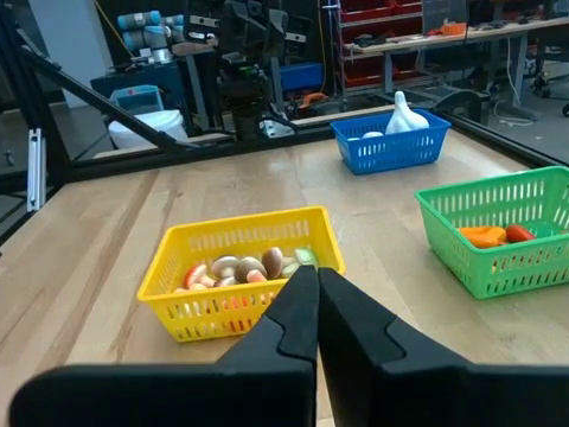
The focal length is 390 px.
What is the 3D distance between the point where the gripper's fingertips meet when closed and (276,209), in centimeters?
39.3

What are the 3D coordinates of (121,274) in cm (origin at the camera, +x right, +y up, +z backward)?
(-17.6, -6.6, -41.3)

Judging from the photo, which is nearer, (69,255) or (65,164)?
(69,255)

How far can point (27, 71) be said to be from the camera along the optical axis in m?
0.639

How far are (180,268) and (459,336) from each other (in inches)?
9.51

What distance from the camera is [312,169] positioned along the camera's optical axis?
613 mm

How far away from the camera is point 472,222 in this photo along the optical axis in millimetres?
377

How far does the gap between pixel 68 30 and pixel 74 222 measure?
418.7 cm

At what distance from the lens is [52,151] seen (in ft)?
2.251

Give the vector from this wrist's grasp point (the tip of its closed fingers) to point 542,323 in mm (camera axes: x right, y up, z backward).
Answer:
(178, -61, -170)

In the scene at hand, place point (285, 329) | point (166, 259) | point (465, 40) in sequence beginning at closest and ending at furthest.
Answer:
1. point (285, 329)
2. point (166, 259)
3. point (465, 40)

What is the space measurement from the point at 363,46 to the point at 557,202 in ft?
11.109

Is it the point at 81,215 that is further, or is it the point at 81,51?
the point at 81,51

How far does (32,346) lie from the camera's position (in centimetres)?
32.8

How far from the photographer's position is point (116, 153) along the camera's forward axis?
79.6 cm

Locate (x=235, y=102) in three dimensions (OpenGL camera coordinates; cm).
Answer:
(-8.9, 20.0, -69.6)

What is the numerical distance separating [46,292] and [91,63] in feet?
13.991

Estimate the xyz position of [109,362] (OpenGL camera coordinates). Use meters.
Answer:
(-0.138, -0.117, -0.300)

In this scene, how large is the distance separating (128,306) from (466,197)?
0.338 meters

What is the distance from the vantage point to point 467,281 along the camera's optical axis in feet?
1.016

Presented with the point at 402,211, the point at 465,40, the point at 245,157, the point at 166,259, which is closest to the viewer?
the point at 166,259

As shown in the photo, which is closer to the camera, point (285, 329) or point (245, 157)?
point (285, 329)

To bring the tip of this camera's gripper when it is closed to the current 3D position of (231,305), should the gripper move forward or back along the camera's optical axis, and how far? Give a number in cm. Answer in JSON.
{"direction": "forward", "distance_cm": 17.2}

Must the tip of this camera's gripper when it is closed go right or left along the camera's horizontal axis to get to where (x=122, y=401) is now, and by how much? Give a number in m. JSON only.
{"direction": "left", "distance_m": 0.025}

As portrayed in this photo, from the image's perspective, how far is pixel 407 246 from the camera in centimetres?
39.0

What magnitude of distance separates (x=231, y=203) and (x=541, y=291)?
0.371m

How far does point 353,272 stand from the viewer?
36.3 cm
